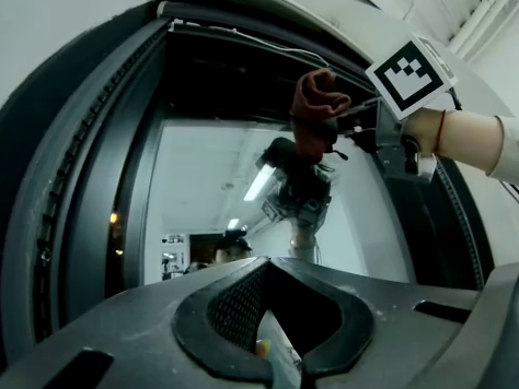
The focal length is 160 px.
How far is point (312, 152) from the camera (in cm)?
26.8
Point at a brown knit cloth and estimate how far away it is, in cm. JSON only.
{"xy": [318, 105], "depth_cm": 21.3}
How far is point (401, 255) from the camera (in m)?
0.419
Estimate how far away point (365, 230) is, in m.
0.606
